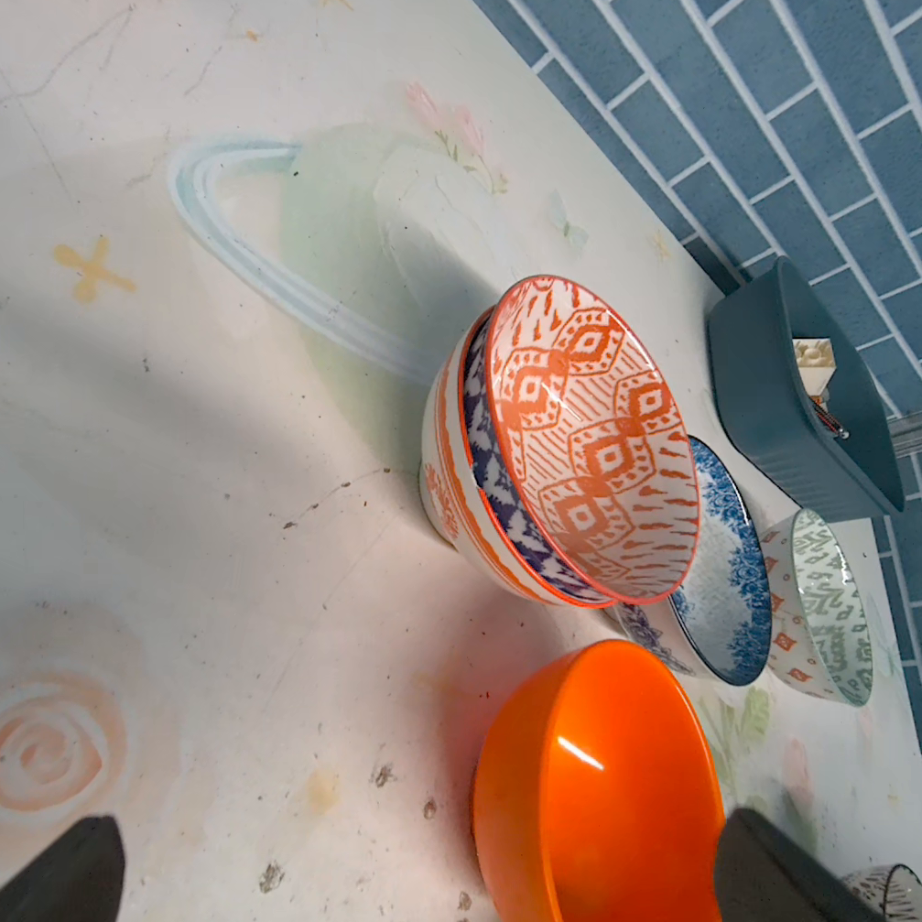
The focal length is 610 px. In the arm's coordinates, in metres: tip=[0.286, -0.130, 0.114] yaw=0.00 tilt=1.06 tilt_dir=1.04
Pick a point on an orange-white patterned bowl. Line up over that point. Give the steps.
Orange-white patterned bowl: pixel (592, 448)
Spot straight below the gripper: (161, 788)
Gap right in the picture ≈ 0.155 m
Gap up in the picture ≈ 0.123 m
Picture right, in the arm's axes = (cos(yaw), sin(yaw)) = (cos(0.00), sin(0.00)) = (1.000, 0.000)
Picture up, in the arm's axes = (-sin(yaw), cos(yaw)) = (0.000, 1.000)
Move = gap right * picture right + gap up * picture up = 0.155 * (1.000, 0.000) + 0.123 * (0.000, 1.000) = (0.155, 0.123) m
Goal = tip + move = (0.286, -0.130) + (0.155, 0.123) = (0.441, -0.007) m
Distance to move = sqrt(0.155^2 + 0.123^2) = 0.198 m
Already lined up (within 0.02 m)? 0.198 >= 0.02, so no
